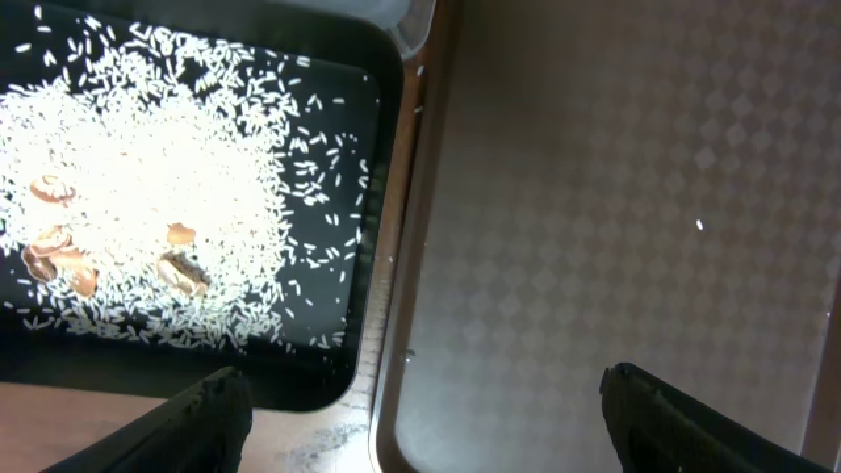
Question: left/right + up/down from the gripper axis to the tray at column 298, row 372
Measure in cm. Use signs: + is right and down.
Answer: -6.9, 9.9

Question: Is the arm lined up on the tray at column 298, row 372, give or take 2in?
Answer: No

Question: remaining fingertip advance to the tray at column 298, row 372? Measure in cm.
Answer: 10.8

